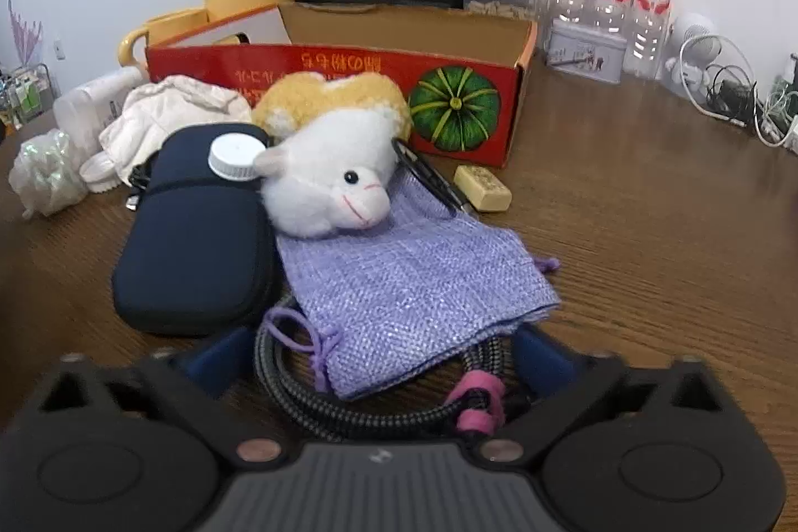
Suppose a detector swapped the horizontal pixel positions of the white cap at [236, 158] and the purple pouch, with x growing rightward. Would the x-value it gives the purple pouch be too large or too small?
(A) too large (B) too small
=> B
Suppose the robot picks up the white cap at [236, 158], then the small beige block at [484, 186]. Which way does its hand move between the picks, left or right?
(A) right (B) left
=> A
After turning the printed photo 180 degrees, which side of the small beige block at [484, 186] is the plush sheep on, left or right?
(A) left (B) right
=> B
